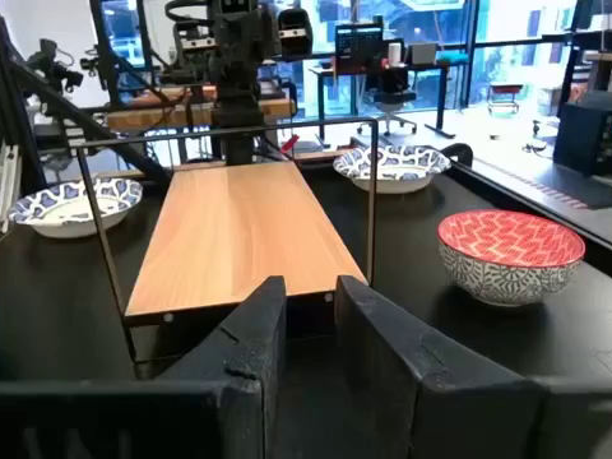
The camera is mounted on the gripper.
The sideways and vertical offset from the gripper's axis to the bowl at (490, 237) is 0.210 m to the right and 0.105 m down.
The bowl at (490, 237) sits 0.386 m from the gripper's fingertips.
